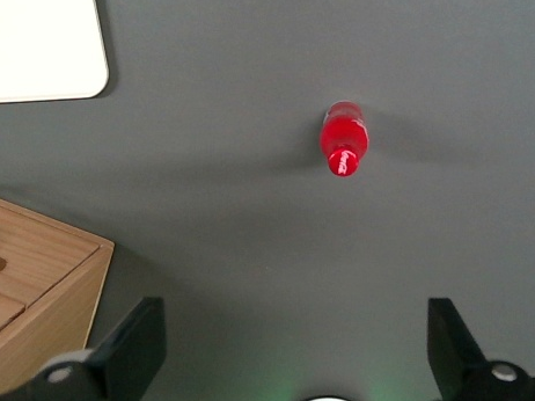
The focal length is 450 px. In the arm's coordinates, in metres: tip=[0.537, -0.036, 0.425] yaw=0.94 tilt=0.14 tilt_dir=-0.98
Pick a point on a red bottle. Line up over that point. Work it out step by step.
Red bottle: pixel (343, 140)
Spot straight below the gripper: (326, 115)
Offset right in the picture: about 0.019 m
Offset up in the picture: about -0.007 m
Picture right, in the arm's axes = (cos(yaw), sin(yaw)) = (cos(0.94), sin(0.94)) = (0.590, 0.808)
Picture up, in the arm's axes = (-sin(yaw), cos(yaw)) = (-0.808, 0.590)
Move = offset right * picture right + offset up * picture up = 0.019 * (0.590, 0.808) + (-0.007) * (-0.808, 0.590) = (0.017, 0.011) m
Goal = tip + move = (0.537, -0.036) + (0.017, 0.011) = (0.554, -0.025) m
Distance to move = sqrt(0.017^2 + 0.011^2) = 0.02025 m
Lined up to begin with (within 0.02 m)? 0.02025 >= 0.02, so no
